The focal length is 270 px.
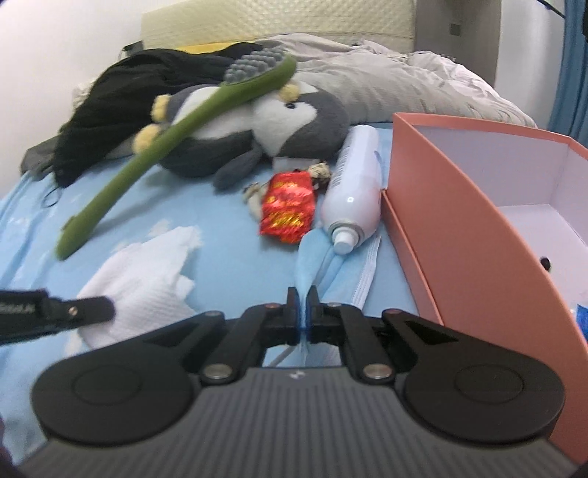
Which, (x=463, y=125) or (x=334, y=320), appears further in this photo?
(x=463, y=125)

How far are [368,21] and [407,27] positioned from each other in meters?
0.281

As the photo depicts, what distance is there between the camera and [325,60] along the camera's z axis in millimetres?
744

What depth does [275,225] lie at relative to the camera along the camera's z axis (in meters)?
0.273

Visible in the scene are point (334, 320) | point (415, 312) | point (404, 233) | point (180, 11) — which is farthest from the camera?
point (180, 11)

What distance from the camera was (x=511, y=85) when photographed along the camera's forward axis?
121.0 cm

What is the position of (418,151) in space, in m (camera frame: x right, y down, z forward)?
(0.094, -0.060, 0.194)

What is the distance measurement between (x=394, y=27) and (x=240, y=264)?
6.224ft

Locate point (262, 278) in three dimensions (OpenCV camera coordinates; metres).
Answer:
(-0.033, 0.046, 0.243)

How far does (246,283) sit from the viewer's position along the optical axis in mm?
240

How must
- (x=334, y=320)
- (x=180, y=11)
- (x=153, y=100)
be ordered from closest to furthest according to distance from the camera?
(x=334, y=320)
(x=153, y=100)
(x=180, y=11)

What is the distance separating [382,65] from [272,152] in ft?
1.863

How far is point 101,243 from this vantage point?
0.288m

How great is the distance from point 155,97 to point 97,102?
0.417ft

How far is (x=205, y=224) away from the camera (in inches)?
12.02

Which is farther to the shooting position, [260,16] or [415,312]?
[260,16]

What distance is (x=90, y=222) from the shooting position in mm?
284

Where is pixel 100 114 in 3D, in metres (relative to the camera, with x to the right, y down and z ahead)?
(-0.385, -0.222, 0.394)

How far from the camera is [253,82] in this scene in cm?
34.0

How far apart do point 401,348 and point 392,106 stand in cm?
50.8

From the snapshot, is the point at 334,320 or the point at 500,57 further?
the point at 500,57

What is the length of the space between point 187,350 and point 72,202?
504 mm

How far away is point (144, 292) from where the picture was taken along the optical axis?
176mm
